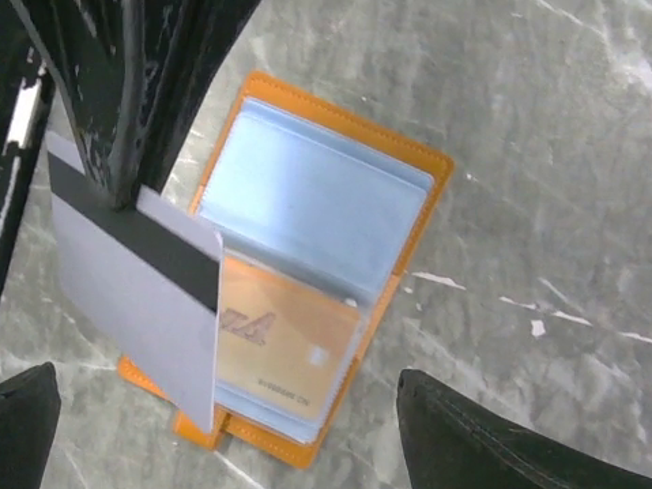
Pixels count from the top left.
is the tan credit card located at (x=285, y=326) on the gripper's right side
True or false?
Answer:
true
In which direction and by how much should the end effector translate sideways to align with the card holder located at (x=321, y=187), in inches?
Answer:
1.6 to the right
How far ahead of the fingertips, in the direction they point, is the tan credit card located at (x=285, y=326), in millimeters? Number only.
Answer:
88
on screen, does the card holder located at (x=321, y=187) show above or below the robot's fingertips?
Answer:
above
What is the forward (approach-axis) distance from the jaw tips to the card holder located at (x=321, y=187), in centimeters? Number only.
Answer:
13.6
